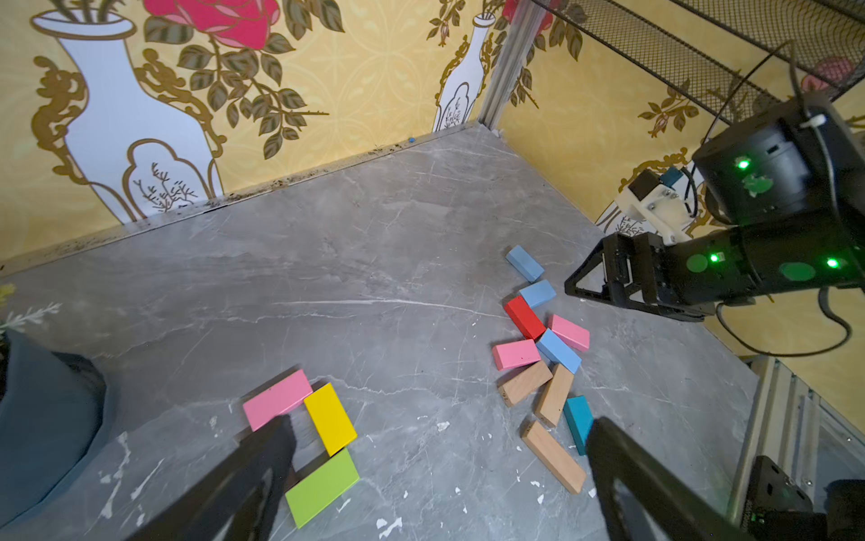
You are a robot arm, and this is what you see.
The three-part move needed to put the fingertips on the green block at column 321, row 487 is 10.5 centimeters left, 21.4 centimeters down and 9.9 centimeters forward.
The yellow block at column 330, row 418 lies to the gripper's left.
Right now, the pink block at column 277, row 399 is 27.8 centimeters from the gripper tips.
The yellow block at column 330, row 418 appears at a camera distance of 31.0 centimeters.
